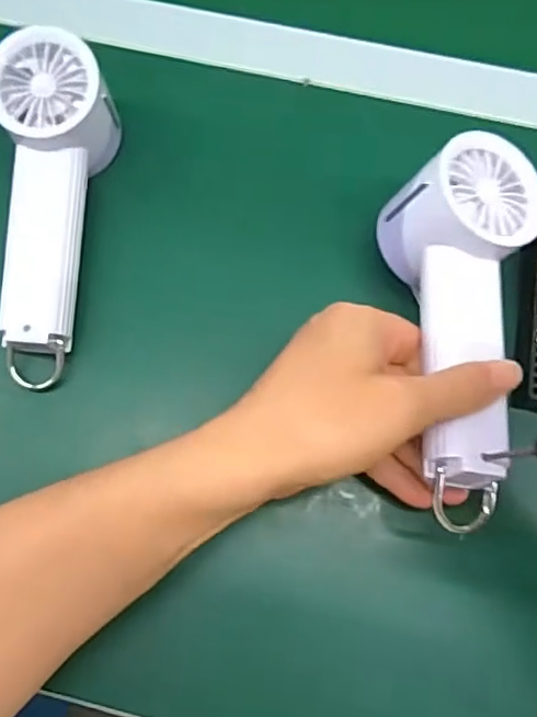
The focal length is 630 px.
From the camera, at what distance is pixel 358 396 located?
260mm

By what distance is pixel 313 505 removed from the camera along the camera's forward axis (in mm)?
367

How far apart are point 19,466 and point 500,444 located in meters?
0.273

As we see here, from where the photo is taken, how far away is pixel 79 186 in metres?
0.366

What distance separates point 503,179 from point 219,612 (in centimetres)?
27.9

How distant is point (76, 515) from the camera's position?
267 millimetres

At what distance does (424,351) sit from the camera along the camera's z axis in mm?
316

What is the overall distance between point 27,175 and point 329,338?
0.674ft

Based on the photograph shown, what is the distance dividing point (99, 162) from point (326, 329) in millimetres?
194

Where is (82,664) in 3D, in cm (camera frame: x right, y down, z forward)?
(-9.5, 15.7, 30.8)

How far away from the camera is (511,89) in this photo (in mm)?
432

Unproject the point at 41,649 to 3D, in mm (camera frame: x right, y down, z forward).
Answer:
(-105, 134, 277)

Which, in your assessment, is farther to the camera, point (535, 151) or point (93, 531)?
point (535, 151)

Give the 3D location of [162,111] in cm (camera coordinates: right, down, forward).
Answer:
(-6.8, -15.8, 41.0)

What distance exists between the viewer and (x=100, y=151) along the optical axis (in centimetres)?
38.0

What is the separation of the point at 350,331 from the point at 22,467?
0.222 metres

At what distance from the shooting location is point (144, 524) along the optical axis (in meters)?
0.262

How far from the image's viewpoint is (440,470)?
11.54 inches

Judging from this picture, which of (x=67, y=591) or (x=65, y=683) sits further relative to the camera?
(x=65, y=683)

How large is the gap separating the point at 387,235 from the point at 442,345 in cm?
8.0

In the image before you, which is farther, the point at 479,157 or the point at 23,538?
the point at 479,157

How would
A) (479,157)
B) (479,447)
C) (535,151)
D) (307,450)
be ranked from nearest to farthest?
(307,450)
(479,447)
(479,157)
(535,151)

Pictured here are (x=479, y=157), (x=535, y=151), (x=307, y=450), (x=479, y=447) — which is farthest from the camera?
(x=535, y=151)
